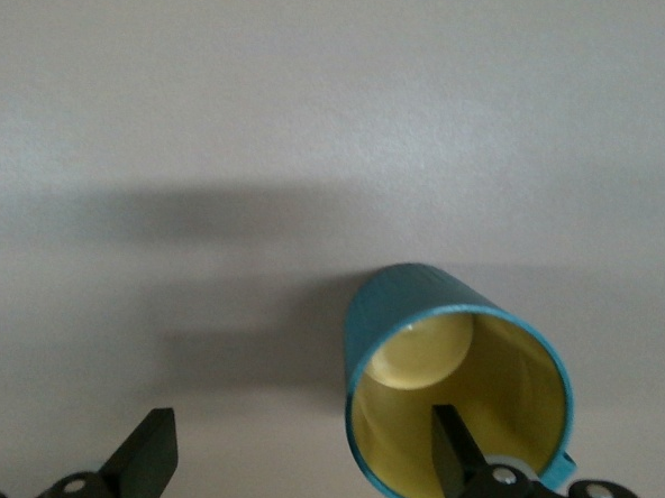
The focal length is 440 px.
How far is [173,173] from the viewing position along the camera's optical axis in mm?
231

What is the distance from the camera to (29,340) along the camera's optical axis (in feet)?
0.804

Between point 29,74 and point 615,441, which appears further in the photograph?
point 615,441

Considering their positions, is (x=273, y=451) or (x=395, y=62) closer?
(x=395, y=62)

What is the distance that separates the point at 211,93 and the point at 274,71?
0.113 feet

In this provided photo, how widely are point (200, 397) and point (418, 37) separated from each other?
0.231 metres

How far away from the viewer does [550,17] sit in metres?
0.220

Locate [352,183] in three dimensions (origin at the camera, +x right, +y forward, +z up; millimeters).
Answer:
(11, 233, 35)

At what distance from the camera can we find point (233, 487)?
0.262 meters

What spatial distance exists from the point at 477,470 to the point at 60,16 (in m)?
0.268

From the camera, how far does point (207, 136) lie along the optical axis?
0.228 m

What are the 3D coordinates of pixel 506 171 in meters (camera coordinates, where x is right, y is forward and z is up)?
(0.093, 0.232, 0.042)

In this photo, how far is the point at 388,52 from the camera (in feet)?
0.728

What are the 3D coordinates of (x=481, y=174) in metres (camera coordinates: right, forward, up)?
(0.080, 0.233, 0.040)

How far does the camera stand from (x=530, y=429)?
178mm

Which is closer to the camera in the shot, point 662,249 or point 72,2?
point 72,2

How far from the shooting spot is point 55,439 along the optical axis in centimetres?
25.5

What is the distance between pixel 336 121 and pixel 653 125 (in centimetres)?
16.9

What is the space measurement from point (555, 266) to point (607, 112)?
86mm

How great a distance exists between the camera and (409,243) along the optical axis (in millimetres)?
238

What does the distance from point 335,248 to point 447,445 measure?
0.131 m
